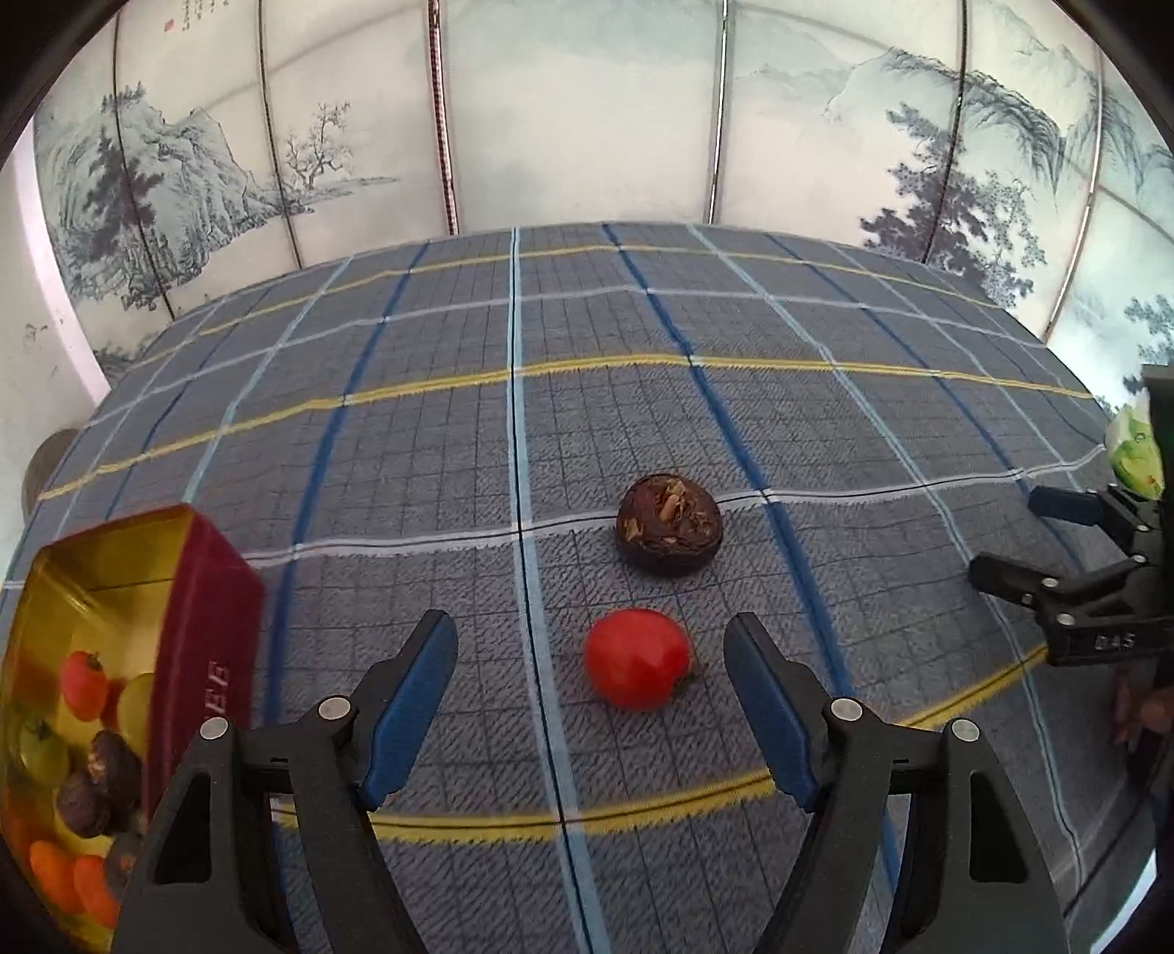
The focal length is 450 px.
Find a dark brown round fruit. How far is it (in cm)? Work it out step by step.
Location: (666, 525)
Endpoints: (619, 511), (721, 540)
Size in pixels = √((721 - 619)² + (540 - 511)²) = 106 px
True size ≈ 3.9 cm
Distance = focal length · true size / size in pixels = 450 · 3.9 / 106 = 16.6 cm
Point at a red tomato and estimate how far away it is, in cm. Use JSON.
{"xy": [633, 654], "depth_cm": 11.9}
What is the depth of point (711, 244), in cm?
42.4
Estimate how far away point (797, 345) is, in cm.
27.7
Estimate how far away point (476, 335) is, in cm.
28.0
